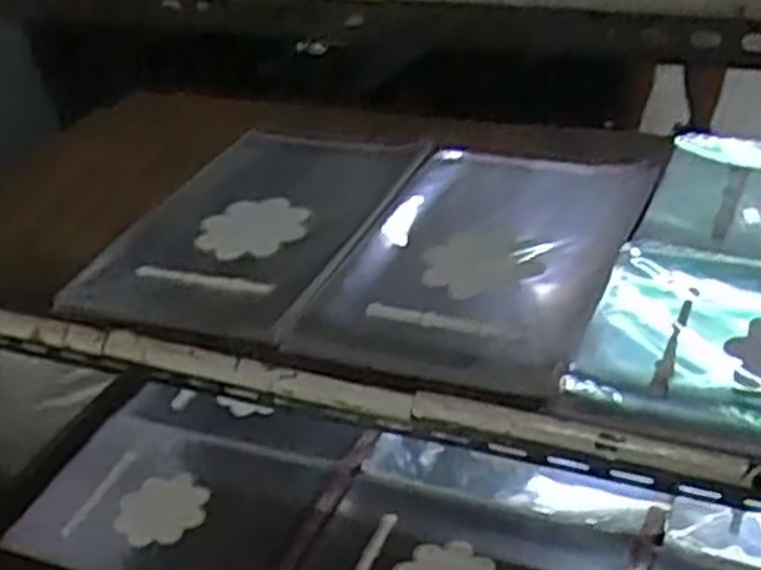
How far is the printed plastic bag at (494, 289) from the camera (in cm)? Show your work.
Edge pixels: (282, 350), (660, 164)
Physical size ≈ 41.2 cm
Size in the image = sqrt((660 - 282)^2 + (350 - 164)^2) = 421 px
Focal length ≈ 920 px
Distance = focal length * physical size / size in the image = 920 * 41.2 / 421 = 90.0 cm
